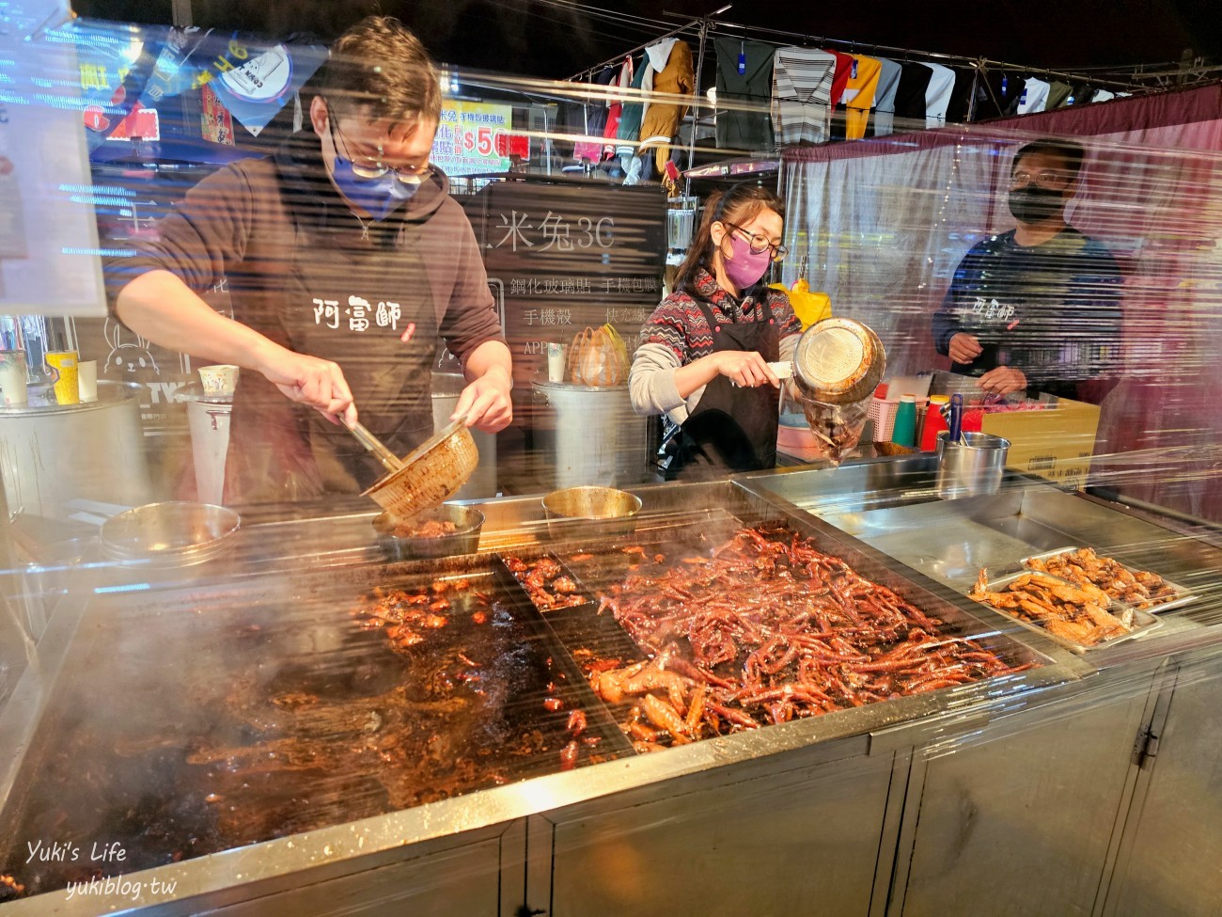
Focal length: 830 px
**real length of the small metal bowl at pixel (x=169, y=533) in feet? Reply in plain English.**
Maybe 0.7 ft.

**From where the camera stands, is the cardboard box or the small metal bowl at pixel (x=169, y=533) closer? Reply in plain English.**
That would be the small metal bowl.

